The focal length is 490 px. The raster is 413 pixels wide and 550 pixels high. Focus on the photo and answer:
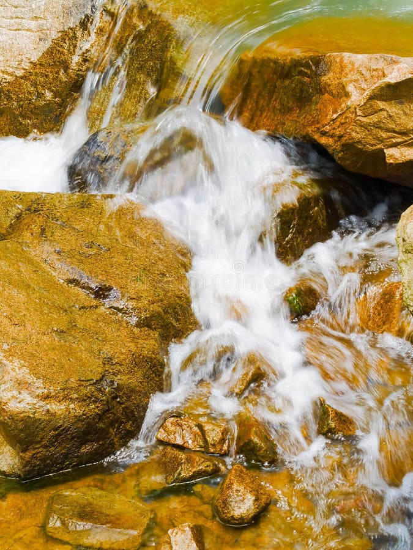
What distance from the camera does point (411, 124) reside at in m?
5.29

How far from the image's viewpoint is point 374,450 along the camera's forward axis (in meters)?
3.83

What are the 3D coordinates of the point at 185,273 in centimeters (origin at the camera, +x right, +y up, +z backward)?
(-23, 2, -523)

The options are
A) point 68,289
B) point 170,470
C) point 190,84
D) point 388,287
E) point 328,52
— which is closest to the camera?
point 170,470

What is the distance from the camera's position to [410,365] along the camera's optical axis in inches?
183

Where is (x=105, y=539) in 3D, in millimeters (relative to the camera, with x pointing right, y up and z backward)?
(-597, -1569, -2910)

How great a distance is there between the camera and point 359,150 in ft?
18.6

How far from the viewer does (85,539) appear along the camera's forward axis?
2.89 metres

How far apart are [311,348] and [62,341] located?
97.1 inches

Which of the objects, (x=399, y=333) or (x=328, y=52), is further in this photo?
(x=328, y=52)

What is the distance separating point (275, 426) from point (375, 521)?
1.01 meters

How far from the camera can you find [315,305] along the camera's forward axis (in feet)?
17.9

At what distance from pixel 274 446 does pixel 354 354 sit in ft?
4.84

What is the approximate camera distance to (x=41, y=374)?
3.35 metres

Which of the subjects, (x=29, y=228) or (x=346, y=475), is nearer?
(x=346, y=475)

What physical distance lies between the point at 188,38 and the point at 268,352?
17.7 ft

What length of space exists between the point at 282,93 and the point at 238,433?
459 centimetres

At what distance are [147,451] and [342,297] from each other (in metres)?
2.82

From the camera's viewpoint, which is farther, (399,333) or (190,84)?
(190,84)

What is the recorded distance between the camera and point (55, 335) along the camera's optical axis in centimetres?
369

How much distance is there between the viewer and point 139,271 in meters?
4.69

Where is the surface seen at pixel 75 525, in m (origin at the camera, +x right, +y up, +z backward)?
(-0.79, -1.51, -2.96)

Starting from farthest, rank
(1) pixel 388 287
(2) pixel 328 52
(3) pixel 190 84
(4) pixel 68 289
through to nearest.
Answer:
(3) pixel 190 84, (2) pixel 328 52, (1) pixel 388 287, (4) pixel 68 289
